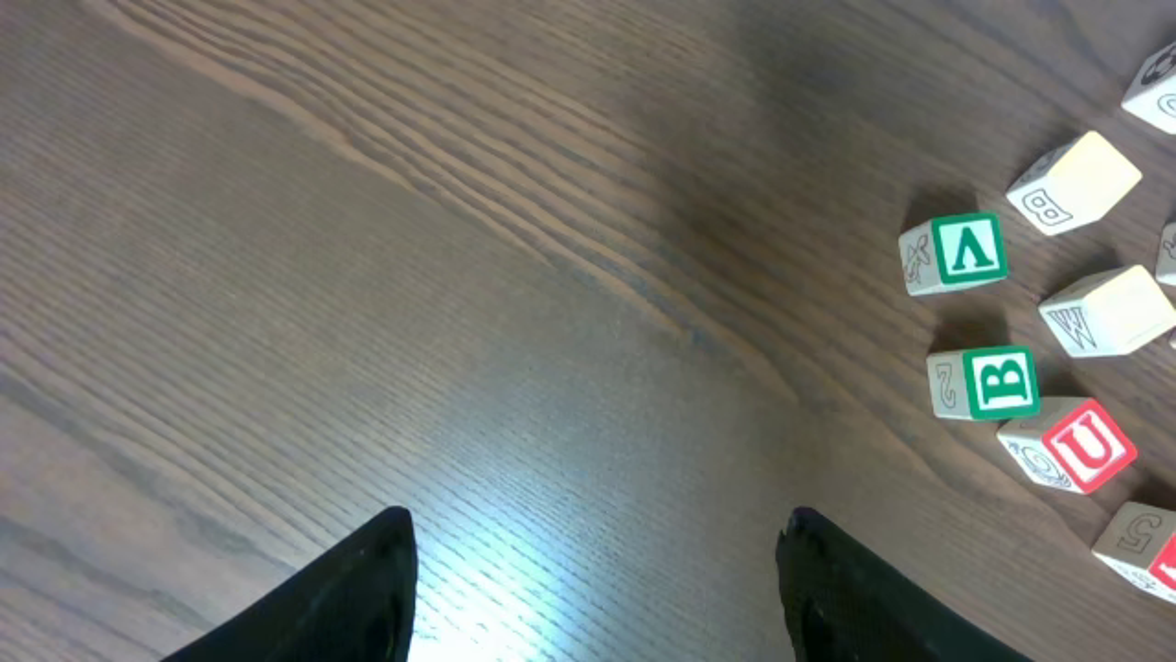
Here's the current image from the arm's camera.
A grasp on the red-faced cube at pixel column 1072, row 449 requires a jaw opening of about 4.2 cm.
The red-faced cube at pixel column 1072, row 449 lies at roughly 25.0 cm from the camera.
